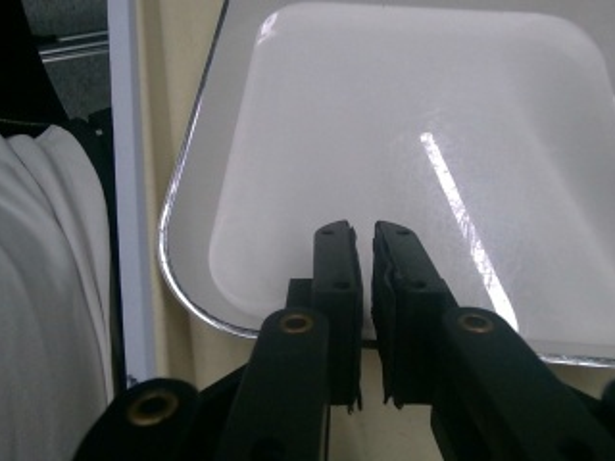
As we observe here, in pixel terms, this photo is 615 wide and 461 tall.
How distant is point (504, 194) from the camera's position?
0.13 meters

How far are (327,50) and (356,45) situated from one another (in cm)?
1.2

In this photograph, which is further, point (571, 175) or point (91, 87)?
point (91, 87)

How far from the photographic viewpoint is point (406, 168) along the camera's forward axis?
0.14m

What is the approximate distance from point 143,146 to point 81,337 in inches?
3.72

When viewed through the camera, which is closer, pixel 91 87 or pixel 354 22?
pixel 354 22

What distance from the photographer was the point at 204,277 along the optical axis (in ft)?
0.40

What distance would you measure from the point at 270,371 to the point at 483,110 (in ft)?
0.42

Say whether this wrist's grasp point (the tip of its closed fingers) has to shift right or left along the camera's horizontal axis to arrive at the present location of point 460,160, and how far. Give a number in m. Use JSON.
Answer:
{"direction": "right", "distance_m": 0.038}

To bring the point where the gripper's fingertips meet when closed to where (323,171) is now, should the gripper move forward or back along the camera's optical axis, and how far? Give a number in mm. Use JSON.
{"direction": "forward", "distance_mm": 26}

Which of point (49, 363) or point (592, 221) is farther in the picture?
point (49, 363)

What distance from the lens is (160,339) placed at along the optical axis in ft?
0.35

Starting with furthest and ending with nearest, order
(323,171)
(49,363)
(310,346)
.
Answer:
(49,363), (323,171), (310,346)

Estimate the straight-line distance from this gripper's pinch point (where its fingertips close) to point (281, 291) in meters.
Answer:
0.02

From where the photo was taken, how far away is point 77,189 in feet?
0.74

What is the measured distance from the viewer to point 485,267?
121 millimetres

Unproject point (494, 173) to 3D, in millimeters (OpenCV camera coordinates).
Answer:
(62, -19, 135)

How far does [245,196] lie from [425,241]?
59 millimetres

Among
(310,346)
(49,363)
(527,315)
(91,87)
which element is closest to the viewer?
(310,346)

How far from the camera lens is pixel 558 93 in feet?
0.49

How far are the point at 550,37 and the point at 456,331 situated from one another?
0.498 feet

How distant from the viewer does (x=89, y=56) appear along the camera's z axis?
3.023ft

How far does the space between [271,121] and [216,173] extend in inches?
1.11

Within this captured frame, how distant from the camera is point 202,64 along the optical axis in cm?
16.1

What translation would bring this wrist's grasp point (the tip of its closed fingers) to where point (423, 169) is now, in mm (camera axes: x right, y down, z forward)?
(25, -29, 25)

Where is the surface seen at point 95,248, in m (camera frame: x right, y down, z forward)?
(-0.103, 0.009, 0.207)

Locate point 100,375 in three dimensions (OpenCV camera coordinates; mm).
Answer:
(-88, 62, 182)
